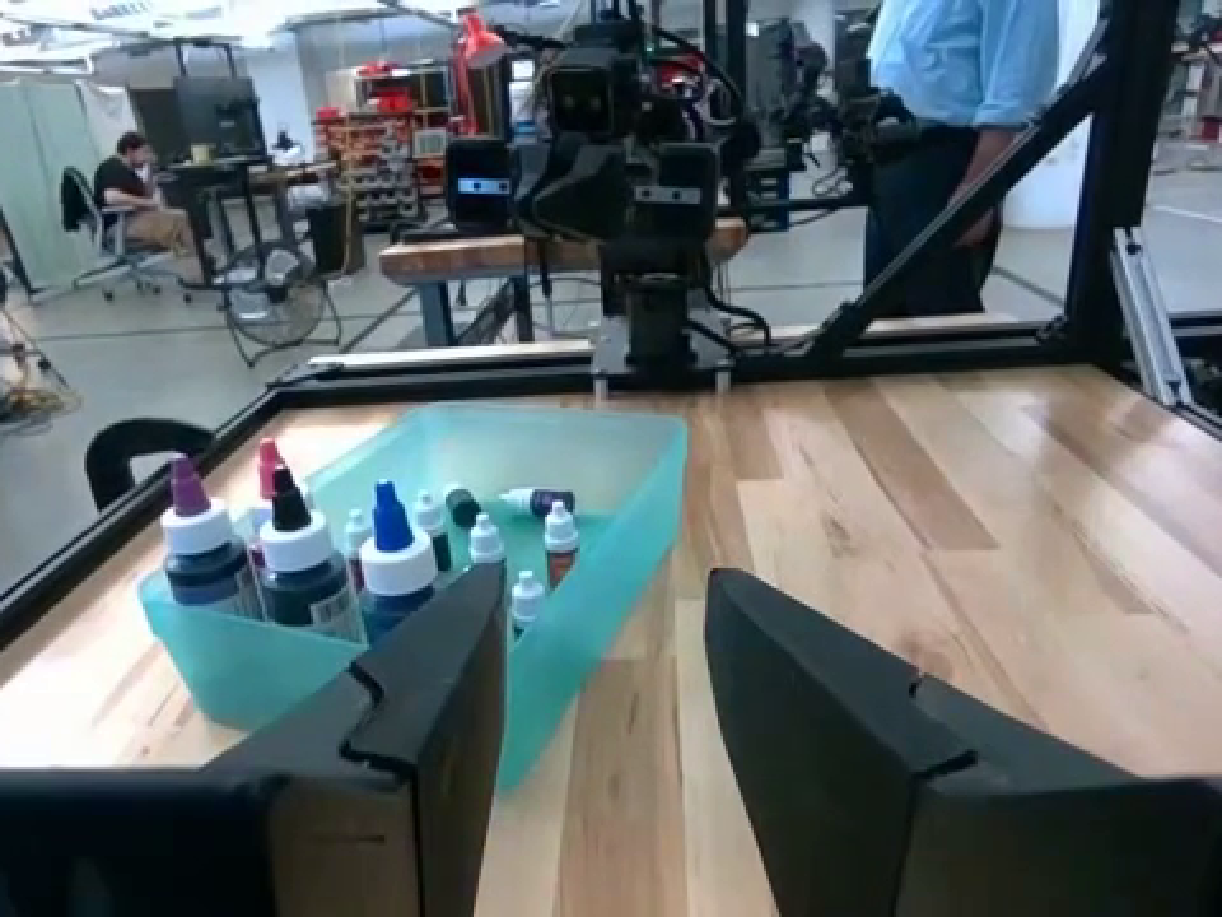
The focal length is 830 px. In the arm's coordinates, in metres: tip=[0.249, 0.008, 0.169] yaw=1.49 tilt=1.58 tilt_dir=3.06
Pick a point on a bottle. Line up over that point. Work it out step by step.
Bottle: at (210, 576)
Going straight down, the gripper lands: below the picture
Error right in the picture ≈ -0.164 m
Error up in the picture ≈ 0.218 m
Picture right, in the arm's axes = (cos(yaw), sin(yaw)) = (cos(1.49), sin(1.49)) = (0.081, 0.997)
Picture up, in the arm's axes = (-sin(yaw), cos(yaw)) = (-0.997, 0.081)
Move = error right · picture right + error up · picture up = -0.164 · (0.081, 0.997) + 0.218 · (-0.997, 0.081) = (-0.231, -0.146) m
Goal = tip + move = (0.249, 0.008) + (-0.231, -0.146) = (0.018, -0.138) m
Length of the move = √((-0.231)² + (-0.146)²) = 0.273 m
Lined up before moving (within 0.02 m)? 0.273 ≥ 0.02, so no
